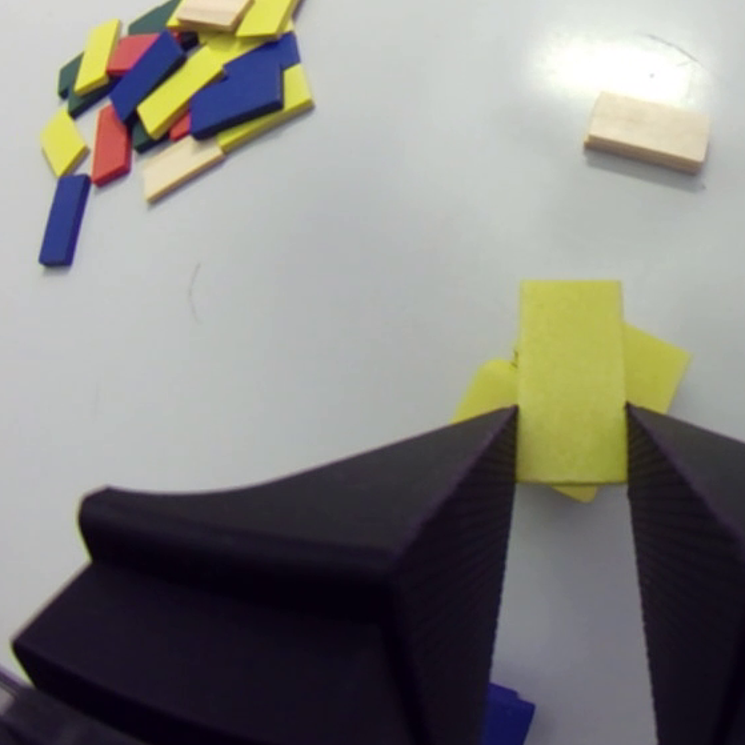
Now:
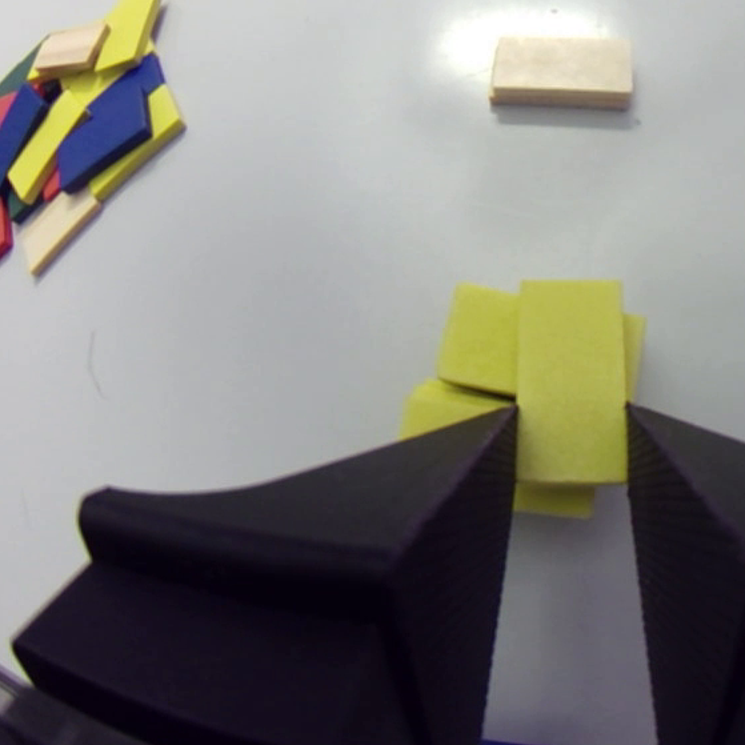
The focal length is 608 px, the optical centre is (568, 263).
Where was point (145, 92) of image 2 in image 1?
[282, 67]
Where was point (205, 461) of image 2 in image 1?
[280, 393]
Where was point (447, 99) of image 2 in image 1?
[547, 133]
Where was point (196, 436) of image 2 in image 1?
[276, 370]
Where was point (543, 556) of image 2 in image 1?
[549, 527]
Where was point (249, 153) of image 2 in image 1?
[369, 143]
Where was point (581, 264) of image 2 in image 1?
[633, 296]
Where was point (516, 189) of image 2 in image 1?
[592, 224]
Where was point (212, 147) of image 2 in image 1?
[335, 128]
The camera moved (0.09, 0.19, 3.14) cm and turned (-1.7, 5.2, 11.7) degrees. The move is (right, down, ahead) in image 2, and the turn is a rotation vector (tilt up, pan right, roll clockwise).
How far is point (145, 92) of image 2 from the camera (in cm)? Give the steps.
Same point in image 1: (282, 67)
Lens distortion: too large to triangulate
Depth ≈ 16.8 cm
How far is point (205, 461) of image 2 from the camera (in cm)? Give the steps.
Same point in image 1: (280, 393)
Lens distortion: too large to triangulate
Depth ≈ 13.8 cm
